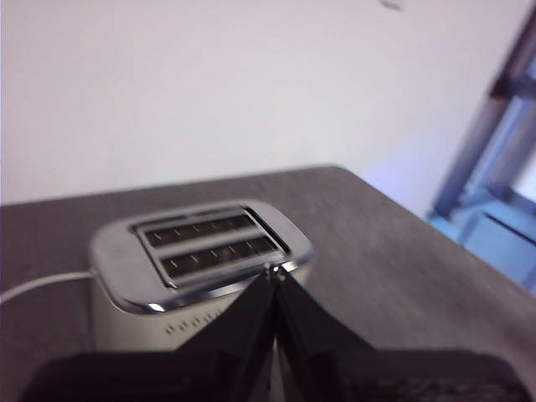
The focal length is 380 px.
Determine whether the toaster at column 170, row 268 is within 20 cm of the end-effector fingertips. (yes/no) no
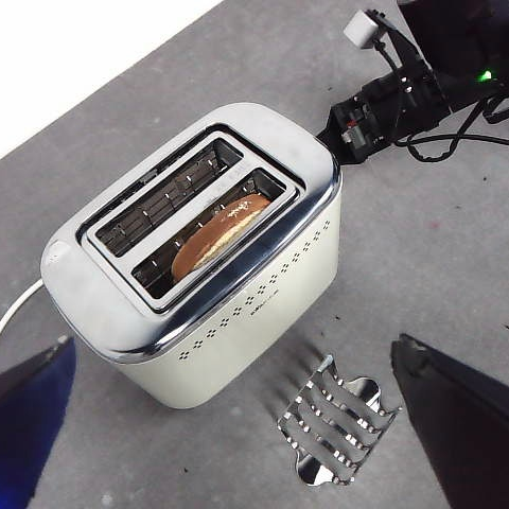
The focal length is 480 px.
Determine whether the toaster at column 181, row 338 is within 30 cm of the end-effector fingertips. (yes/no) yes
